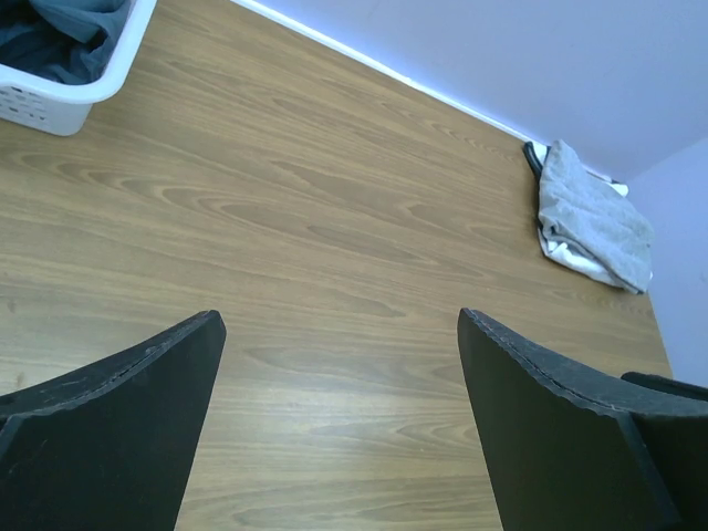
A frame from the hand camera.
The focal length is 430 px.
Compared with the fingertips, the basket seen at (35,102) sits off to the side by 241 mm to the left.
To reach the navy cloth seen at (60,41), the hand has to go left.
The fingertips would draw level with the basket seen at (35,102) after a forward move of 229 mm.
